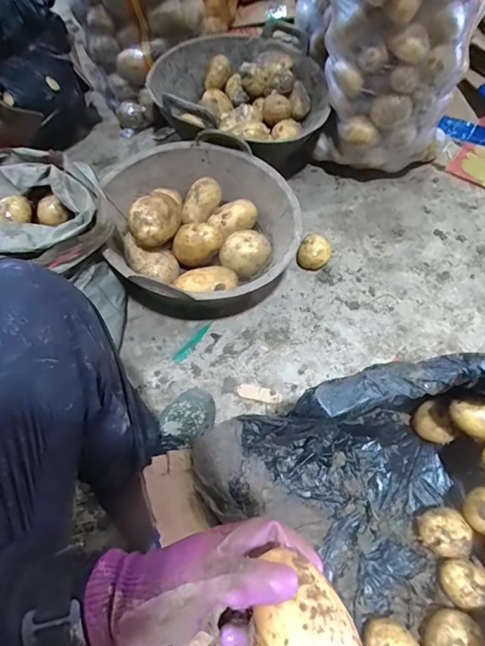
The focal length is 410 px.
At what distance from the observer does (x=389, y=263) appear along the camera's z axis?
2.904 ft

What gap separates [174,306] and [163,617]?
1.894ft

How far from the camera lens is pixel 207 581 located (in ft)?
0.810

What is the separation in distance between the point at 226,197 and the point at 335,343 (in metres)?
0.390

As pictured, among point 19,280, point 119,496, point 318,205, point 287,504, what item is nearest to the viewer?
point 19,280

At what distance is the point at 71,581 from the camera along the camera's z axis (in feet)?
0.876

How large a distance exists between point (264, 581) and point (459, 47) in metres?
0.912

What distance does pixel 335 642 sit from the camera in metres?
0.236

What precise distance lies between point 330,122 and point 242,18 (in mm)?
631

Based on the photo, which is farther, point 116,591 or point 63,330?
point 63,330

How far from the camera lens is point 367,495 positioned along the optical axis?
2.118 ft

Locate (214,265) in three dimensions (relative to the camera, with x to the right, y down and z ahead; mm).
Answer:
(-57, -117, 824)

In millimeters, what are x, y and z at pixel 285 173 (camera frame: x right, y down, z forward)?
(116, -399, 1089)

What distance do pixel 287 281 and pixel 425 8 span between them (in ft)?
1.687

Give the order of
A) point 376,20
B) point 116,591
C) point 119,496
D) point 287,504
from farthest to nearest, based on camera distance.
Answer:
point 376,20, point 287,504, point 119,496, point 116,591

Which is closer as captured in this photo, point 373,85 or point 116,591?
point 116,591

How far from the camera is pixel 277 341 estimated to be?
79.6cm

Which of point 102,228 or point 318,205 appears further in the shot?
point 318,205

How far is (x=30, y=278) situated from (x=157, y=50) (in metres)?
0.834

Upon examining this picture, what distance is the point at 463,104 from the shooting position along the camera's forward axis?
1.022 metres

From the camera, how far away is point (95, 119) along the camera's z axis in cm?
107.1

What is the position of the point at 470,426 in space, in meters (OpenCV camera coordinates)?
(0.322, 0.146, 0.577)

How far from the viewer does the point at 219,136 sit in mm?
825
